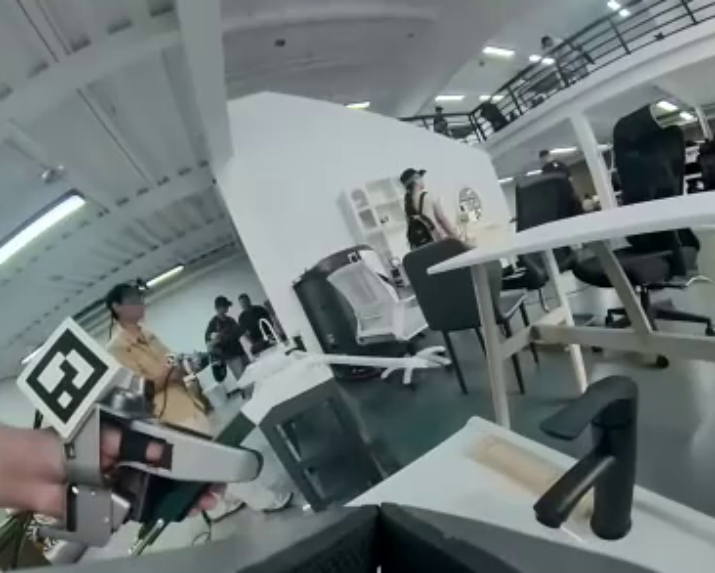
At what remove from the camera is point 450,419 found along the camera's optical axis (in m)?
1.28

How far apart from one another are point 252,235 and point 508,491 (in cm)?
286.5

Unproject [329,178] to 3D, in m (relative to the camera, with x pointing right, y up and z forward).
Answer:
(-0.343, 1.302, 3.623)

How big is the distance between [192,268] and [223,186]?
8.300 feet

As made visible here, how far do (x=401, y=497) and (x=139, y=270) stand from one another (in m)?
5.12

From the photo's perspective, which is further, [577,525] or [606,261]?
[606,261]

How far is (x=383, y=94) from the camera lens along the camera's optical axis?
21.405ft

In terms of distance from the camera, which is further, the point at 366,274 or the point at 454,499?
the point at 366,274

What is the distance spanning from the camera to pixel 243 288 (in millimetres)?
4878

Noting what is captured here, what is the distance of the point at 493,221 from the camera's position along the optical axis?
4.45 meters

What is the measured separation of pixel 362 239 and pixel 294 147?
137.1 cm

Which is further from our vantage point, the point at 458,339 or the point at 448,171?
the point at 448,171

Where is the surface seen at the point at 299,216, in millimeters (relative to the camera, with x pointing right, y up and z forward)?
(-648, 805, 3410)

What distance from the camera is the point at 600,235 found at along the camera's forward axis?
1.187ft

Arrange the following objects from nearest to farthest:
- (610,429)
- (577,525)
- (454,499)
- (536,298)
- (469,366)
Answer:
(610,429) → (577,525) → (454,499) → (469,366) → (536,298)

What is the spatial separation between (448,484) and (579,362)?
0.91 metres

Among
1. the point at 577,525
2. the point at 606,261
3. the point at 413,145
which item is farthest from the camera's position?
the point at 413,145

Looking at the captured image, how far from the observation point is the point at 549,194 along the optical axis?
59.08 inches

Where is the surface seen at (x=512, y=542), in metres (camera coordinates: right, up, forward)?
(0.039, -0.062, 0.049)

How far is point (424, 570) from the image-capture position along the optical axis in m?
0.05

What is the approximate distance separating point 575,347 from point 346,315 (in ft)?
5.55

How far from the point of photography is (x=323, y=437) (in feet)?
4.70

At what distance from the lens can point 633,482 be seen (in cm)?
15.9
